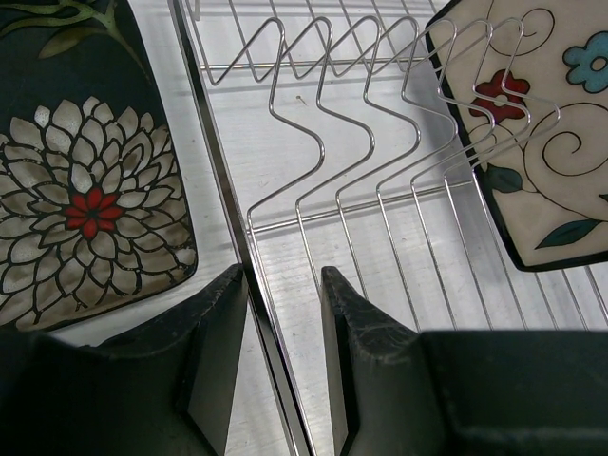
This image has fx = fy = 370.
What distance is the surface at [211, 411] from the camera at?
Estimated at 92 mm.

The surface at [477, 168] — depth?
That's 284 mm.

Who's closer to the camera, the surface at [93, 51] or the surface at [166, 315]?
Should be the surface at [166, 315].

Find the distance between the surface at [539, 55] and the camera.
Roughly 248 mm.

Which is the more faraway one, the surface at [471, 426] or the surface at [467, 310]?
That would be the surface at [467, 310].

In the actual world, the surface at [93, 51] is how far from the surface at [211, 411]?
The distance is about 227 mm.

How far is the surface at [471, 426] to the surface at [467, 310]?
That's roughly 287 mm.

